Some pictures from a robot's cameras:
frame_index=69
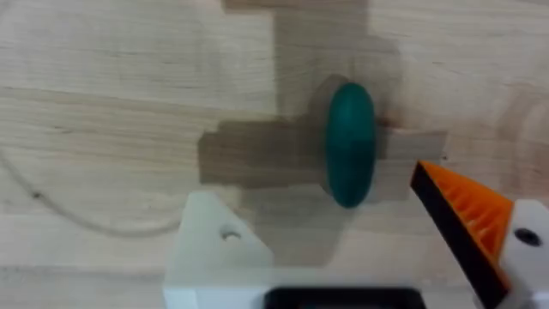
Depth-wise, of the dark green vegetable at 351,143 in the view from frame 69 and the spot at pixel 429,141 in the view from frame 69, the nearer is the dark green vegetable at 351,143 in the view from frame 69.
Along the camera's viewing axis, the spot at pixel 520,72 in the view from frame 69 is 0.220 meters out.
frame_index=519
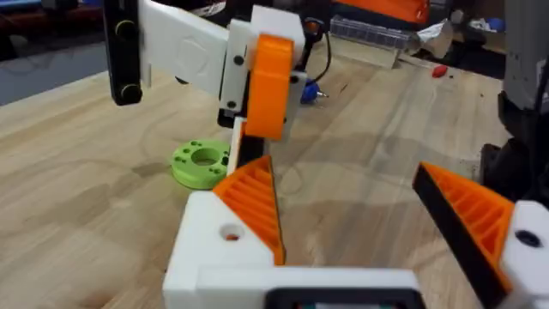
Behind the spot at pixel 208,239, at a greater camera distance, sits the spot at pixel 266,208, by 0.023 meters.
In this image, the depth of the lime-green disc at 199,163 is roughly 0.436 meters.
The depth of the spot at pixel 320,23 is 0.925 meters.
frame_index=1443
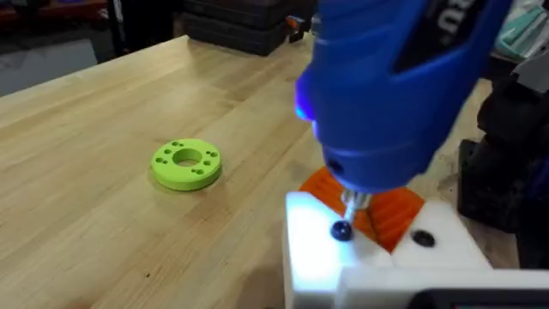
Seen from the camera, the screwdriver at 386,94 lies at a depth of 0.095 meters.
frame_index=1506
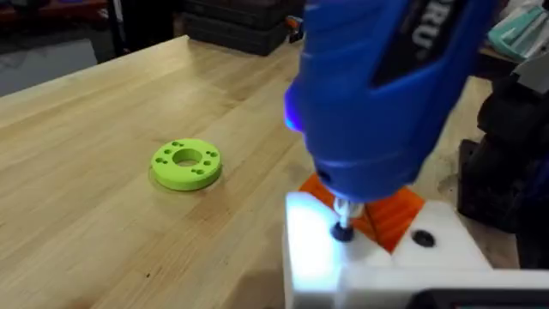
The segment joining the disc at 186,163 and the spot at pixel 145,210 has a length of 0.092 meters.
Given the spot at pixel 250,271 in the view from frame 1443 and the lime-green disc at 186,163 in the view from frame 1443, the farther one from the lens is the lime-green disc at 186,163 in the view from frame 1443.
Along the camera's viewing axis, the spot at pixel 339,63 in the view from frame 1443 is 0.100 meters out.
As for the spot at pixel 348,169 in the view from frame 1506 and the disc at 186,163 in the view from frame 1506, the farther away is the disc at 186,163 in the view from frame 1506.
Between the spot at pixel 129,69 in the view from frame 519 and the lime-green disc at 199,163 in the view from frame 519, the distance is 0.166 meters.
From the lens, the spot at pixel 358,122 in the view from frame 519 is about 0.575 meters away.
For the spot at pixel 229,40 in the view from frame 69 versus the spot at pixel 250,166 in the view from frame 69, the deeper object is the spot at pixel 250,166 in the view from frame 69.
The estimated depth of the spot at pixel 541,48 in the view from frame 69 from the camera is 0.214 meters.
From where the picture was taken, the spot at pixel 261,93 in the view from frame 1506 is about 0.629 meters away.
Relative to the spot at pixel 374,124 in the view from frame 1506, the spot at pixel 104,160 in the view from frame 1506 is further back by 0.322 meters.
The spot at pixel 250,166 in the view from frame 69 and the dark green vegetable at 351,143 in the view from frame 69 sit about 0.074 meters from each other.
